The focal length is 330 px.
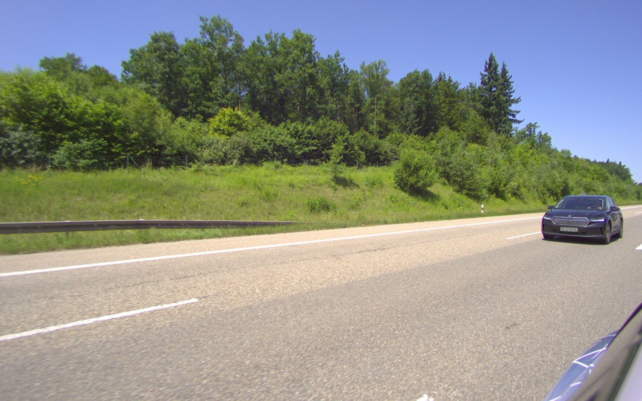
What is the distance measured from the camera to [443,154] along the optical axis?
38.8 meters

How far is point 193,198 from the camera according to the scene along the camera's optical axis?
17.0m

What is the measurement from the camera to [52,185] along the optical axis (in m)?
14.2

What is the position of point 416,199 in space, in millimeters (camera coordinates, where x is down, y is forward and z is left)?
(-51, 29677, -8486)

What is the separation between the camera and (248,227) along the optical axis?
13469 millimetres

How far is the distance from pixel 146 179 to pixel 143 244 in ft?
26.2

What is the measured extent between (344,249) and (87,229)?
7.82m

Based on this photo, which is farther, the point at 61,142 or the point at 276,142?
the point at 276,142

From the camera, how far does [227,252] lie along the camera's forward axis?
8.90 meters

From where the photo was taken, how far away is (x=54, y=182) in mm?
14447

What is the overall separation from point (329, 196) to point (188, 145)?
40.0ft

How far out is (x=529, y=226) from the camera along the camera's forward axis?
1744 centimetres

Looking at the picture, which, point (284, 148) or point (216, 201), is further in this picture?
point (284, 148)

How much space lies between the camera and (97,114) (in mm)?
21155

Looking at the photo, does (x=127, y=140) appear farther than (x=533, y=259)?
Yes

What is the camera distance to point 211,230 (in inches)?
486

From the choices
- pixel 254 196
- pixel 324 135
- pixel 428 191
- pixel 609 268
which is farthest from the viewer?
pixel 324 135

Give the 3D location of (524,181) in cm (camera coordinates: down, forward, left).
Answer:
(-264, 4889, -2959)

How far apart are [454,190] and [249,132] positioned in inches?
902

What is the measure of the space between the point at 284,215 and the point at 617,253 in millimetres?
13920

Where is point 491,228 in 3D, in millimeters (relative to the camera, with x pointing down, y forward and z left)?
(1273, 16163, -8177)

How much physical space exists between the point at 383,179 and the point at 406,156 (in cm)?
292

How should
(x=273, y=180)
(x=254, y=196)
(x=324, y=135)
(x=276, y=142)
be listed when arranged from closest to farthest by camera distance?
1. (x=254, y=196)
2. (x=273, y=180)
3. (x=276, y=142)
4. (x=324, y=135)
